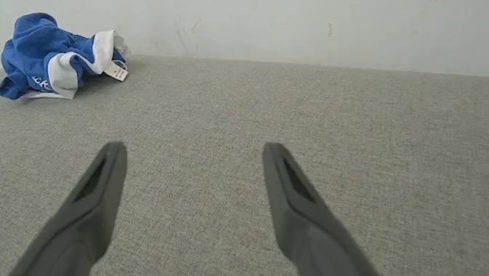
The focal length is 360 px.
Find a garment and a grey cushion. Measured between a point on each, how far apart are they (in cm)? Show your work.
Garment: pixel (51, 56), depth ≈ 40.4 cm
Grey cushion: pixel (487, 178), depth ≈ 22.2 cm
Difference in the image plane ≈ 36.1 cm
Depth difference = 40.4 - 22.2 = 18.2 cm
Distance = √(difference in the image plane² + depth difference²) = √(36.1² + 18.2²) = 40.4 cm
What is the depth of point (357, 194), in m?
0.23
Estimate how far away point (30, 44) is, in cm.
42.4
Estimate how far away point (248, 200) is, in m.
0.23
